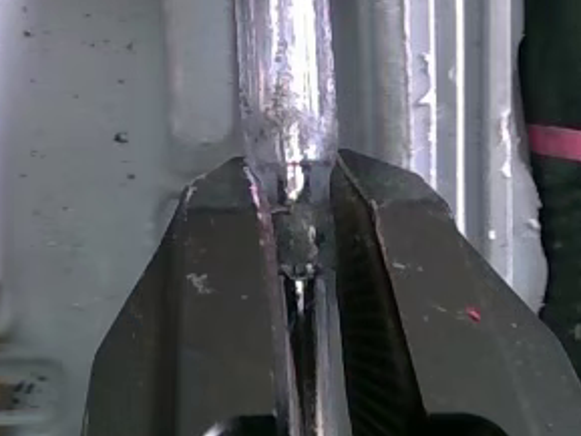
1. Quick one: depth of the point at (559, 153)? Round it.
11 cm
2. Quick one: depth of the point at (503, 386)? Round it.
6 cm
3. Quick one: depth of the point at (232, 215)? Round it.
8 cm
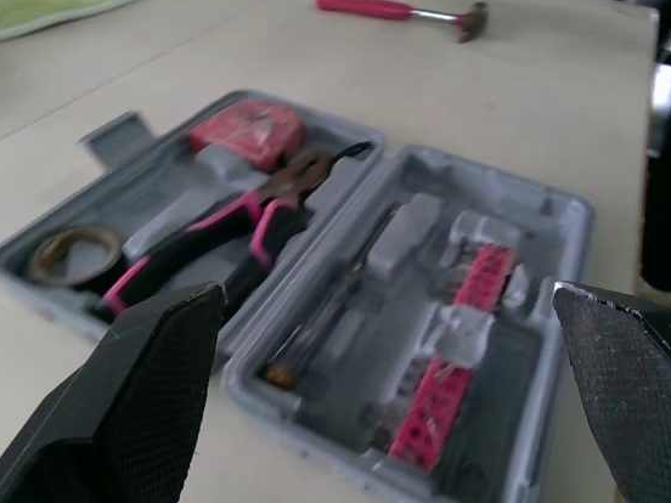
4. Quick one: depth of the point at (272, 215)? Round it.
25 cm
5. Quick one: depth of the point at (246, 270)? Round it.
22 cm
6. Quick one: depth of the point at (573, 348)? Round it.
9 cm
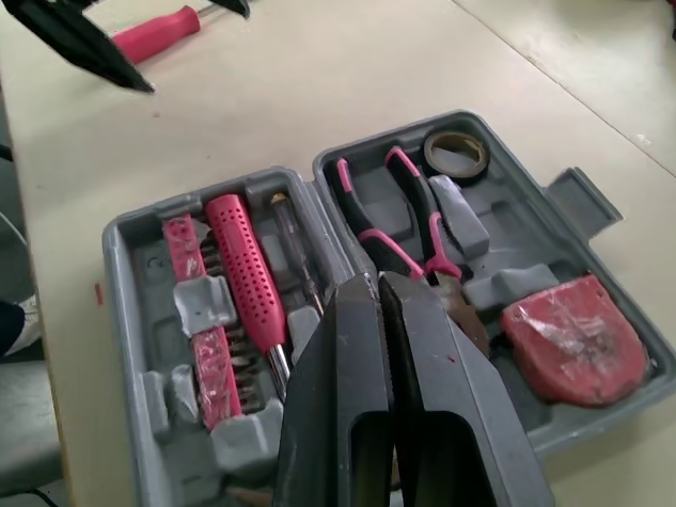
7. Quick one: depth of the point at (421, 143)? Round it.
28 cm
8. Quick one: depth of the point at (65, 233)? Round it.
27 cm
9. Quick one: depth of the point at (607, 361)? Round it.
19 cm
